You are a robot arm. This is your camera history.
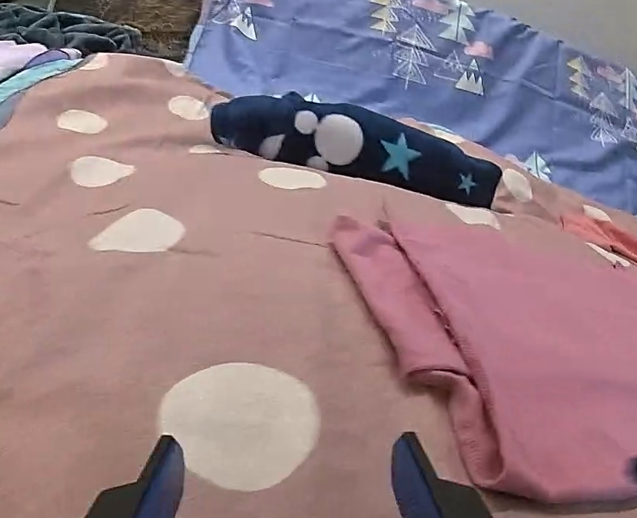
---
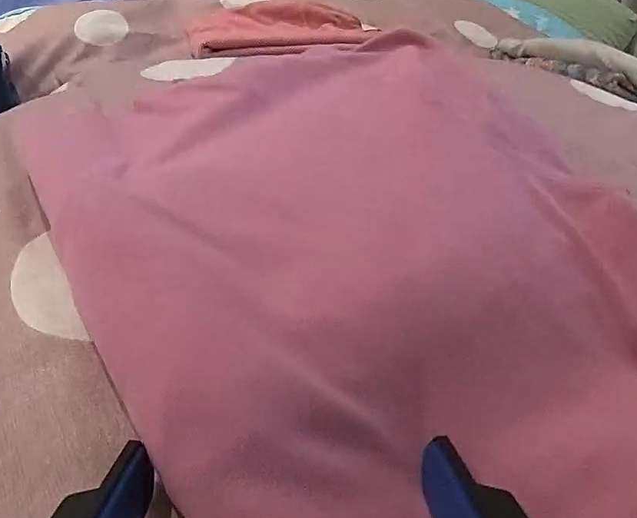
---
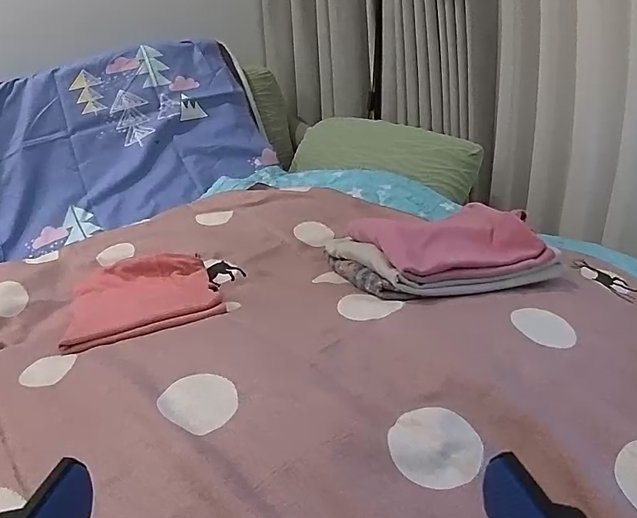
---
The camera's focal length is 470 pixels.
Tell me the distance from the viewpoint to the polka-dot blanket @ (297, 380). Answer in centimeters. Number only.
36.4
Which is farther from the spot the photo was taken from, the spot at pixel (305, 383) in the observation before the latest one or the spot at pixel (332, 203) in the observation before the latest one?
spot at pixel (332, 203) in the observation before the latest one
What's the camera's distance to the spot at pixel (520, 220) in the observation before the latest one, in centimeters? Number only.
16.8
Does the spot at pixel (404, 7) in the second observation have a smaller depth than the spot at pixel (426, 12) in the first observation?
Yes
